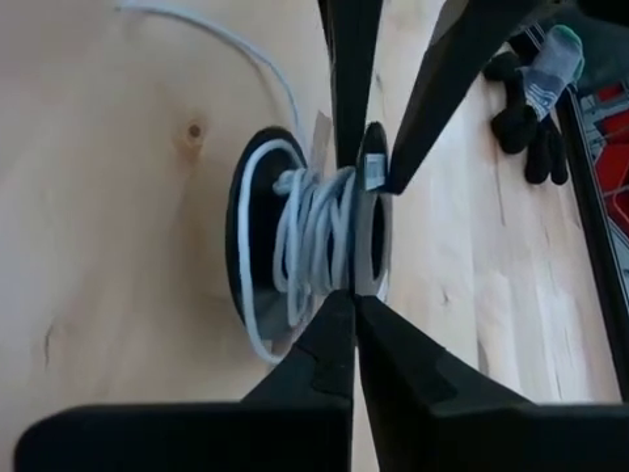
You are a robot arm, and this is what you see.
[request] From where the fingers are now, what move reaches the small black spool at (277, 163)? Give all three directions. Use inches.
[reply] left: 0.9 inches, up: 1.3 inches, forward: 1.1 inches
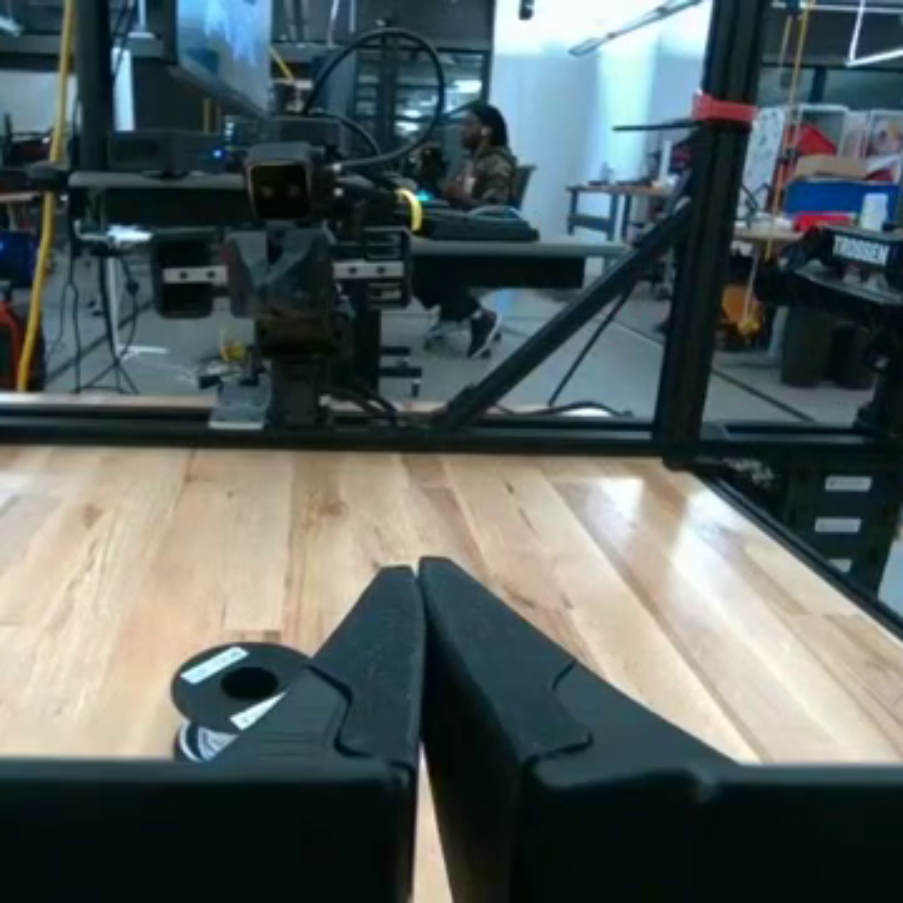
[request] From where the fingers are now, what move reaches the spool? Give all three directions. Use inches.
[reply] left: 2.5 inches, down: 6.5 inches, forward: 8.5 inches
